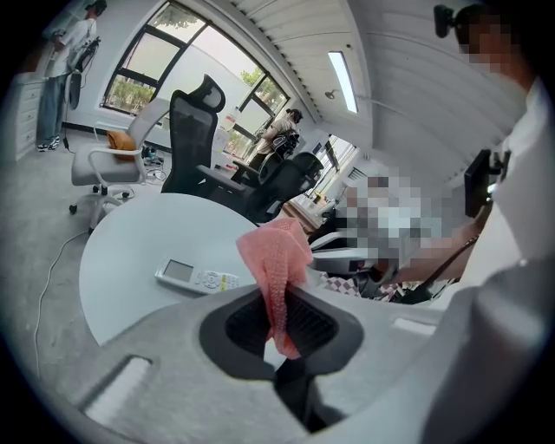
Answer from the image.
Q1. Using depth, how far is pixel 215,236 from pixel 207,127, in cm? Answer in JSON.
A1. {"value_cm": 88.5}

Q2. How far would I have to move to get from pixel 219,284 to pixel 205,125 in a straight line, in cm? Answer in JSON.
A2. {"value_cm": 100.5}

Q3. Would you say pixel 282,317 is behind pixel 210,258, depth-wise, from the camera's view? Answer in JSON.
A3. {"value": false}

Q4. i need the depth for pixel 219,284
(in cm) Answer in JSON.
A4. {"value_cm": 21.4}

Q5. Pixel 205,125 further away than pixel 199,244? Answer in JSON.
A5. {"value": true}

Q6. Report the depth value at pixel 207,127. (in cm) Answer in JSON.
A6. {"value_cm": 76.1}

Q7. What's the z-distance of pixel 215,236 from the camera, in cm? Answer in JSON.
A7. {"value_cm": 32.6}

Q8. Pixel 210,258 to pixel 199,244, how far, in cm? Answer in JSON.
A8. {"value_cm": 4.5}

